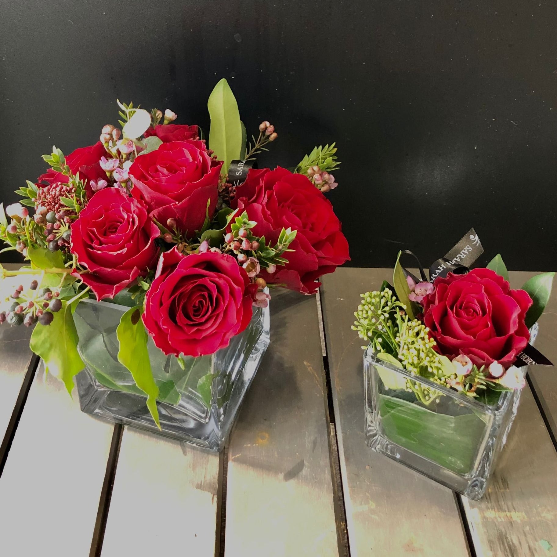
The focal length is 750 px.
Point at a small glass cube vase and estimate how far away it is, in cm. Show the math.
Pixel: (180, 388)
Endpoints: (85, 366), (245, 391)
Size in pixels = sqrt((245 - 85)^2 + (391 - 366)^2) = 162 px
Actual size ≈ 11.3 cm
Distance from the camera = focal length * actual size / size in pixels = 750 * 11.3 / 162 = 52.3 cm
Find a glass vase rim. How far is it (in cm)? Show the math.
Pixel: (439, 387)
Endpoints: (363, 357), (505, 407)
Size in pixels = sqrt((505 - 363)^2 + (407 - 357)^2) = 151 px
Actual size ≈ 9.1 cm
Distance from the camera = focal length * actual size / size in pixels = 750 * 9.1 / 151 = 45.2 cm
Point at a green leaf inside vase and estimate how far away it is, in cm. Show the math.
Pixel: (138, 356)
Endpoints: (126, 312), (159, 429)
Size in pixels = sqrt((159 - 126)^2 + (429 - 312)^2) = 122 px
Actual size ≈ 7.2 cm
Distance from the camera = focal length * actual size / size in pixels = 750 * 7.2 / 122 = 44.3 cm
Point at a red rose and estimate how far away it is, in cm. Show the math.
Pixel: (299, 215)
Endpoints: (257, 170), (326, 272)
Size in pixels = sqrt((326 - 257)^2 + (272 - 170)^2) = 123 px
Actual size ≈ 7.5 cm
Distance from the camera = focal length * actual size / size in pixels = 750 * 7.5 / 123 = 45.7 cm
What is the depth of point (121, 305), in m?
0.462
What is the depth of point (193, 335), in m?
0.407
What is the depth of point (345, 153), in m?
0.651
